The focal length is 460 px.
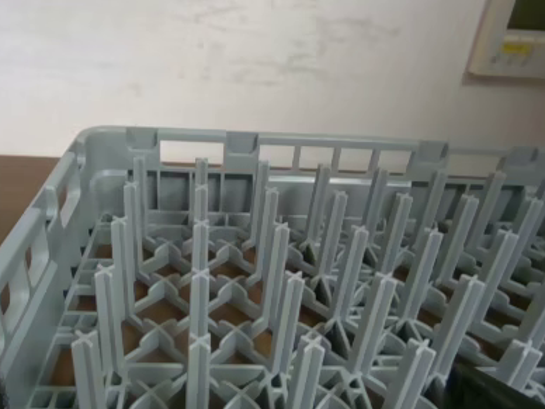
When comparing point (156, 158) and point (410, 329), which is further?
point (156, 158)

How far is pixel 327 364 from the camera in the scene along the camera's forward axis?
12.23 inches

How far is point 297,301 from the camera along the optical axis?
0.274 m

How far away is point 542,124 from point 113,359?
2.119 feet

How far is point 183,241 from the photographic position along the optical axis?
41.9 centimetres

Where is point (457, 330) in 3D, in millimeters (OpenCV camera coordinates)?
(112, 78, 290)

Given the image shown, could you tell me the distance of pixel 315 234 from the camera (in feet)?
1.475

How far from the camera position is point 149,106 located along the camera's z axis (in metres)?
0.572

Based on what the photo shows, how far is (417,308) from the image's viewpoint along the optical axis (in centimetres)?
34.9

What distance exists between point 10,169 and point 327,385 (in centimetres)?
47.2

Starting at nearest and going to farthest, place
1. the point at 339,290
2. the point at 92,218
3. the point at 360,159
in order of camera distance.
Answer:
the point at 339,290 < the point at 92,218 < the point at 360,159

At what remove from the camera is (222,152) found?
1.574 feet

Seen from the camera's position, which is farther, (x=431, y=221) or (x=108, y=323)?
(x=431, y=221)

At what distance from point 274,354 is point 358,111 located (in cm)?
41.1

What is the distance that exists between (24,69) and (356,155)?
0.436 meters

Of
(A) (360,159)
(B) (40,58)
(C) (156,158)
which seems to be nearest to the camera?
(C) (156,158)

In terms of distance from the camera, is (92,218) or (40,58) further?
(40,58)

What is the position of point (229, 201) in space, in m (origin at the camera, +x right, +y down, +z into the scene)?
(-0.044, -0.003, 0.458)

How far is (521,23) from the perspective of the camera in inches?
23.42

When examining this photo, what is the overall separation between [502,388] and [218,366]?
0.227 metres

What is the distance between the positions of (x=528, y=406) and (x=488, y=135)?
65.2cm

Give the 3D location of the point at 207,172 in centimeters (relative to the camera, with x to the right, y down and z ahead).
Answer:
(-6.4, -3.1, 43.8)

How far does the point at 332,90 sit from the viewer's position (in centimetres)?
60.0
